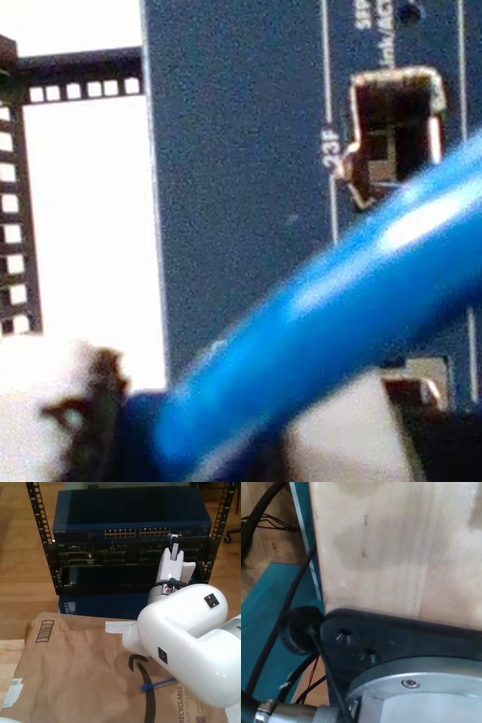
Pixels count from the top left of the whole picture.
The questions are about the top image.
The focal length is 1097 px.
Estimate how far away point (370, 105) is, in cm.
12.7
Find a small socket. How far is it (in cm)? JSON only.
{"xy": [396, 130], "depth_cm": 12.8}
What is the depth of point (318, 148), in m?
0.130
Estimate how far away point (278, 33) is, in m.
0.129
